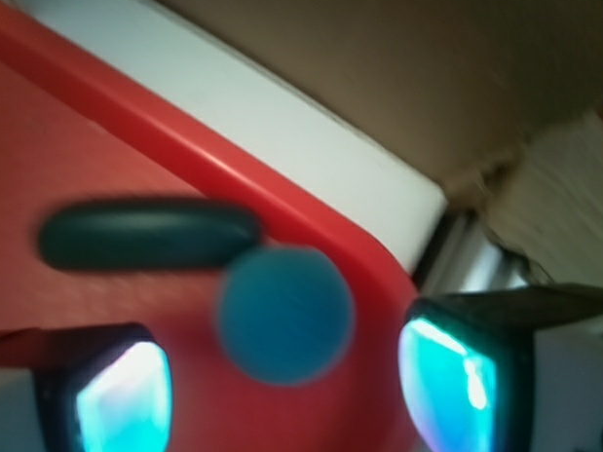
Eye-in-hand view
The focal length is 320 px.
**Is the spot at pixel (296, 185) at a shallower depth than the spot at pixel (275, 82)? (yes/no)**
Yes

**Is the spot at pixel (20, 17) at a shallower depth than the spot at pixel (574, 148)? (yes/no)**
Yes

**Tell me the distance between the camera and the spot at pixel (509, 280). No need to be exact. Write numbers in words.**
One hundred twenty-seven millimetres

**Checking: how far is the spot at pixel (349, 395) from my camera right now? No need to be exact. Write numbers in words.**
One hundred fifteen millimetres

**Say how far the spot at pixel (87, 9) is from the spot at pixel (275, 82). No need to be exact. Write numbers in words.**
Eighty-six millimetres

